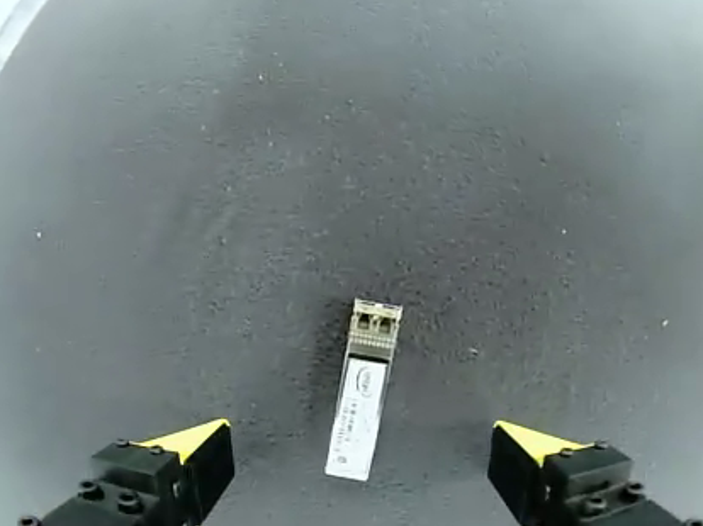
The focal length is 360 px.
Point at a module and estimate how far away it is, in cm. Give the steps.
Position in the image: (364, 392)
Edge pixels: (340, 386), (385, 395)
Span in the image = sqrt((385 - 340)^2 + (395 - 386)^2) = 46 px
Actual span ≈ 1.4 cm
Distance = focal length * actual span / span in the image = 360 * 1.4 / 46 = 11.0 cm
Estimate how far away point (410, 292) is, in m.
0.114
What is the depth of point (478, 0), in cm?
11.8
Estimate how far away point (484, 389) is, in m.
0.111
